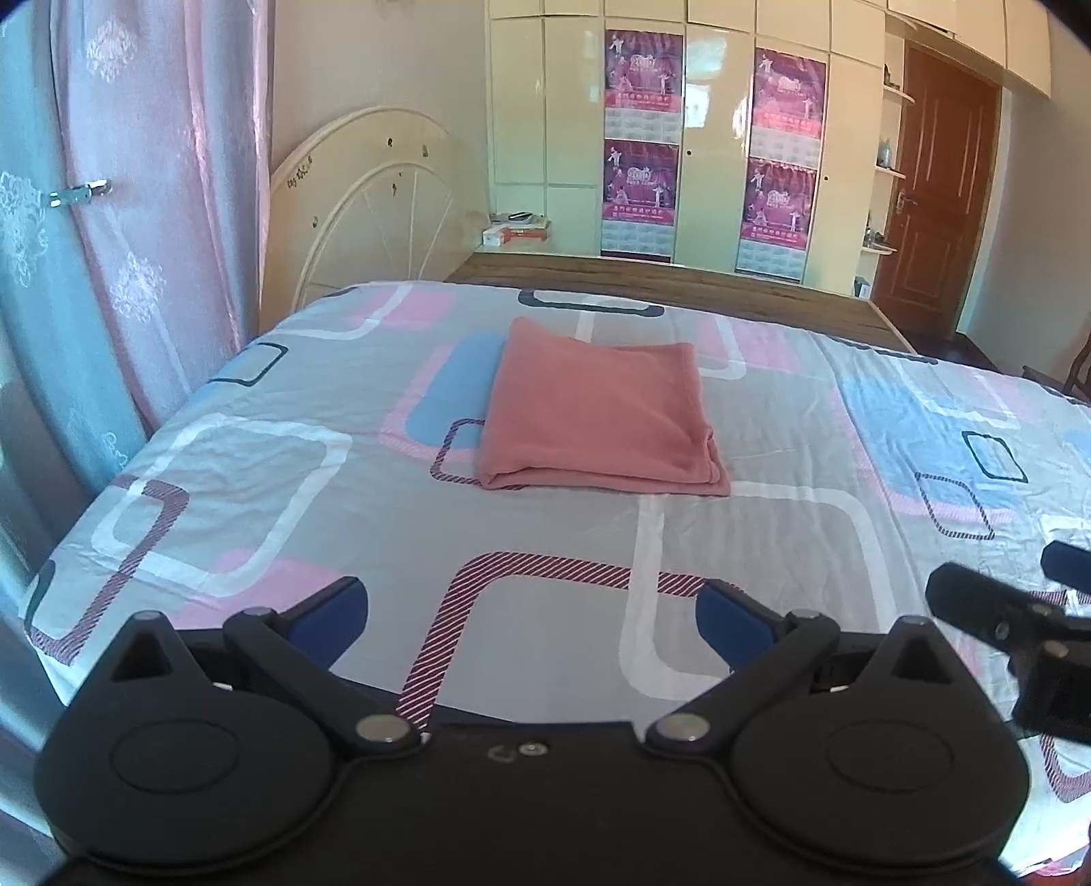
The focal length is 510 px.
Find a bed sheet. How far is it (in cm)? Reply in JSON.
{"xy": [273, 478], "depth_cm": 52.2}
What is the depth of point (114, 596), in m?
0.365
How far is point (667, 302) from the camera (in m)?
1.857
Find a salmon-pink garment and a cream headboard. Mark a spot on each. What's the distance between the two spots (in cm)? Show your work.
Salmon-pink garment: at (601, 416), depth ≈ 54.4 cm
Cream headboard: at (369, 205), depth ≈ 136.5 cm
Offset in the image plane ≈ 93.9 cm
Depth offset = 136.5 - 54.4 = 82.1 cm
Straight-line distance = √(offset in the image plane² + depth offset²) = √(93.9² + 82.1²) = 124.7 cm
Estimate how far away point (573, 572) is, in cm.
41.8
